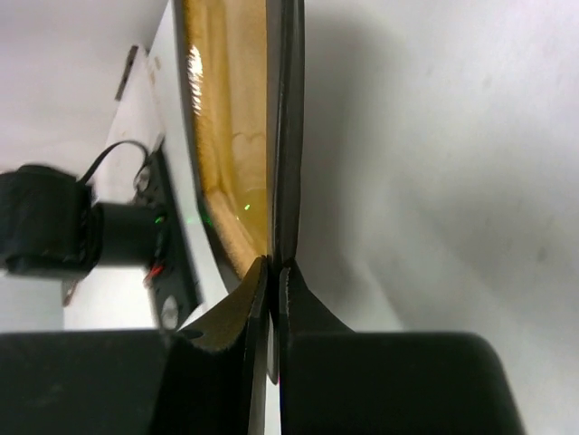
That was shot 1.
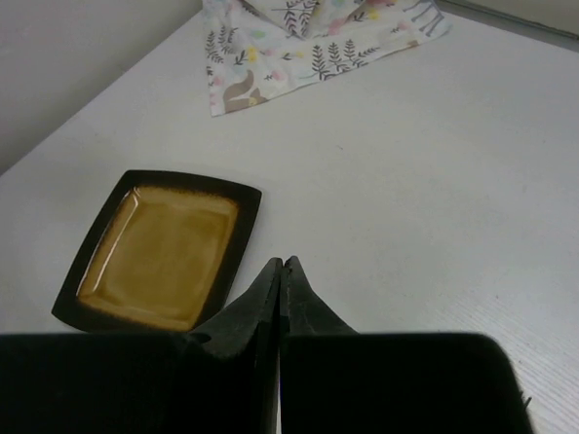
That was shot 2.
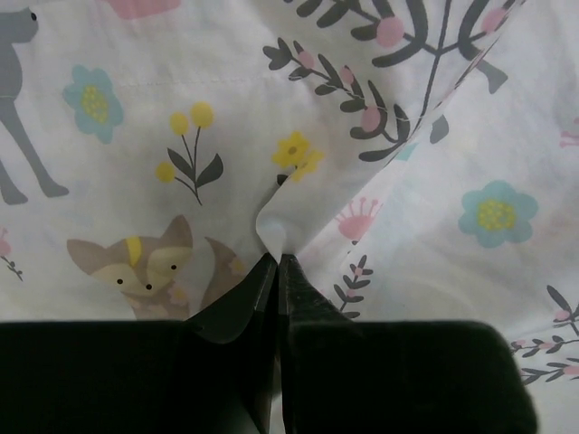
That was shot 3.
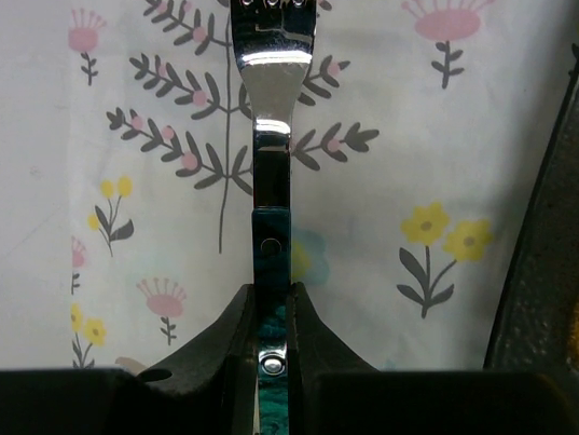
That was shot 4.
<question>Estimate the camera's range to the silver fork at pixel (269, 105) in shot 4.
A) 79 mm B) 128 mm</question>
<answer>B) 128 mm</answer>
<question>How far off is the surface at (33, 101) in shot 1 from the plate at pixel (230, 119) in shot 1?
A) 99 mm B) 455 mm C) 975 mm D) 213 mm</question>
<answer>B) 455 mm</answer>
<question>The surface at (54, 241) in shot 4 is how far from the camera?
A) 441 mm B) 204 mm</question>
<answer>B) 204 mm</answer>
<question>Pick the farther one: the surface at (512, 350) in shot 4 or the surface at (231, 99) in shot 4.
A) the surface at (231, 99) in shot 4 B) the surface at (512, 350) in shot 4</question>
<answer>A) the surface at (231, 99) in shot 4</answer>
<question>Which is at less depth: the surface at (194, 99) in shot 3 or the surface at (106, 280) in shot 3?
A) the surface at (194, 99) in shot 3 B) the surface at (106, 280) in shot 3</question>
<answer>A) the surface at (194, 99) in shot 3</answer>
